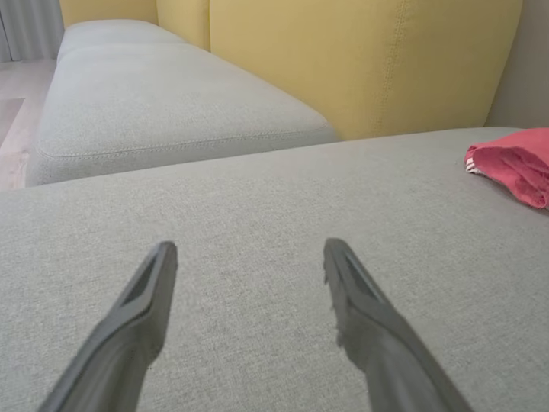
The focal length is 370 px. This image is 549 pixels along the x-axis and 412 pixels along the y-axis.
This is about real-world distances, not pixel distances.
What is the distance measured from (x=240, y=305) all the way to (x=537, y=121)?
76.2cm

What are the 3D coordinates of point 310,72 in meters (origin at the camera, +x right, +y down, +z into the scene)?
(0.080, -0.300, 0.853)

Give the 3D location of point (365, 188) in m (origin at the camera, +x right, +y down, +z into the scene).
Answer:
(0.089, -0.017, 0.374)

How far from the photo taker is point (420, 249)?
29.2 cm

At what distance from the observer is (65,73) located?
94.6 centimetres

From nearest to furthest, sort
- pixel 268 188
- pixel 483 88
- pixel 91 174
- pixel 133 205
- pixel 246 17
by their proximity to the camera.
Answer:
pixel 133 205
pixel 268 188
pixel 91 174
pixel 483 88
pixel 246 17

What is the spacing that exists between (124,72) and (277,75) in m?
0.39

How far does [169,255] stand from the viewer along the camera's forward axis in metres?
0.10

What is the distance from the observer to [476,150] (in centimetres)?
40.4

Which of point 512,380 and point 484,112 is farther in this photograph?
point 484,112

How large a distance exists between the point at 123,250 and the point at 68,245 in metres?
0.05

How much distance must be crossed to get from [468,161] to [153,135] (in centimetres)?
44.9

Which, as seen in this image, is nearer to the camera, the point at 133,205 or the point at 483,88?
the point at 133,205

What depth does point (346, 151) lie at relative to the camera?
1.565ft

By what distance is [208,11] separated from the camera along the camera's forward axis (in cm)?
151.0

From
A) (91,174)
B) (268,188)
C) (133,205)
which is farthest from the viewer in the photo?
(91,174)

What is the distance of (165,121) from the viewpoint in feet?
2.06

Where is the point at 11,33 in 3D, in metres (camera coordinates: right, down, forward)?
(-2.168, -1.426, 2.905)

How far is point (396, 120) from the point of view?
0.71 m

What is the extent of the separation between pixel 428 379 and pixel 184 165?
39.5 centimetres

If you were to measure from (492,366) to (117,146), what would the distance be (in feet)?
1.79

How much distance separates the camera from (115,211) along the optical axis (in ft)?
1.05

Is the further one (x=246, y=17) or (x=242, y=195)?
(x=246, y=17)
